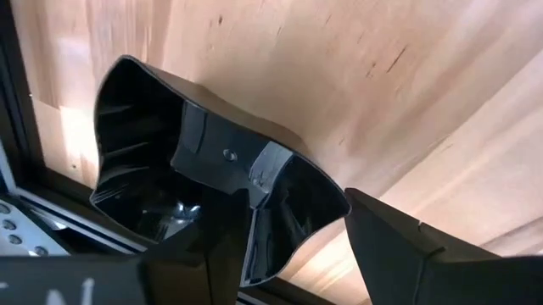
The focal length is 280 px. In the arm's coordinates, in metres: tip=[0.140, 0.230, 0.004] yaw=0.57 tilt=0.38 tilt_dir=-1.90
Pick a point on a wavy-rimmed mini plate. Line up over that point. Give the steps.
Wavy-rimmed mini plate: at (183, 191)
Where the gripper would land: (299, 201)
Error right in the picture ≈ -0.063 m
Error up in the picture ≈ -0.018 m (measured in the arm's xy plane; from this camera angle, the point appears above the landing spot)
Picture right, in the arm's axes = (cos(yaw), sin(yaw)) = (cos(0.57), sin(0.57)) = (0.842, 0.540)
Picture up, in the arm's axes = (-sin(yaw), cos(yaw)) = (-0.540, 0.842)
Move = error right × picture right + error up × picture up = -0.063 × (0.842, 0.540) + (-0.018) × (-0.540, 0.842) = (-0.043, -0.049) m
Target = tip + move = (0.140, 0.230) + (-0.043, -0.049) = (0.097, 0.181) m
Distance to move = √((-0.043)² + (-0.049)²) = 0.065 m
Lined up already (within 0.02 m)? 0.065 ≥ 0.02, so no
